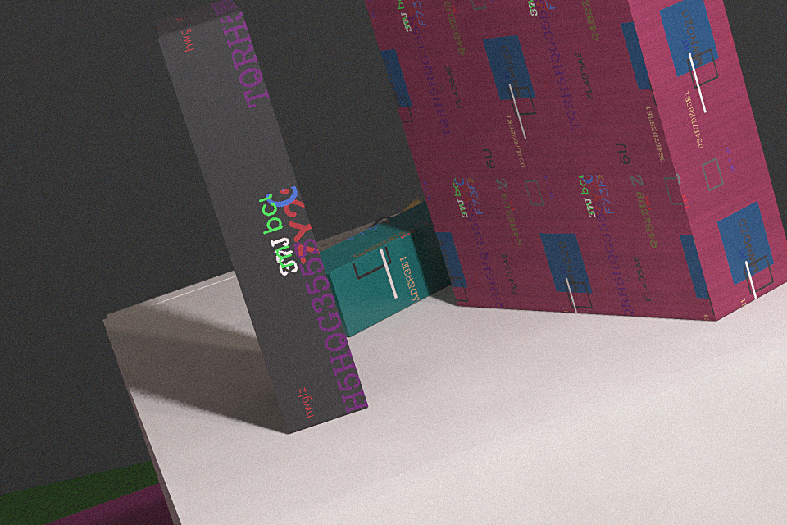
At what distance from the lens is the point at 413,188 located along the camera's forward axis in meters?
4.210

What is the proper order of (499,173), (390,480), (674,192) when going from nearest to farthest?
(390,480) < (674,192) < (499,173)

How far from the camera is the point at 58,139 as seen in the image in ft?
14.196

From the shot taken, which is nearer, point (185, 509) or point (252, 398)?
point (185, 509)

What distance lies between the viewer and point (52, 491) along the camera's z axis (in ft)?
14.761

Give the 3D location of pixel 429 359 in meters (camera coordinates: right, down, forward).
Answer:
(0.017, 0.047, 1.014)

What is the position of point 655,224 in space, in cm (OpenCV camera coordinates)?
(11.8, -1.7, 94.2)

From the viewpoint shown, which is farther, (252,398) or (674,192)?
(252,398)

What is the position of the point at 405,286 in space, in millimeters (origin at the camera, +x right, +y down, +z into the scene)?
(6, 13, 1120)

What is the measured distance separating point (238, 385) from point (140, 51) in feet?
10.600

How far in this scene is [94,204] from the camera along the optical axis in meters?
4.353

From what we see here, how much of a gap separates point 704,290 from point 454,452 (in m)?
0.145

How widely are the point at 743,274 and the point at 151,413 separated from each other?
31.9cm

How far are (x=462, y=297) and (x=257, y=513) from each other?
0.248m

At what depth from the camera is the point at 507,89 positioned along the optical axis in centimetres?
98.9

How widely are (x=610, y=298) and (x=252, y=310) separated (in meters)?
0.171

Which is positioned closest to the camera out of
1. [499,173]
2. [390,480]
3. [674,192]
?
[390,480]

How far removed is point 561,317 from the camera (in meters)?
1.015

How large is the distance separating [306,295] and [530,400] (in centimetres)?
11.9

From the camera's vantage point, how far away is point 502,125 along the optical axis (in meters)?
1.003

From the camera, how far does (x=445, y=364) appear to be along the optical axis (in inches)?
39.27

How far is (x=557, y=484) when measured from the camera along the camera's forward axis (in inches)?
33.88

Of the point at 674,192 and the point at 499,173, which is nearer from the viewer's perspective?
the point at 674,192
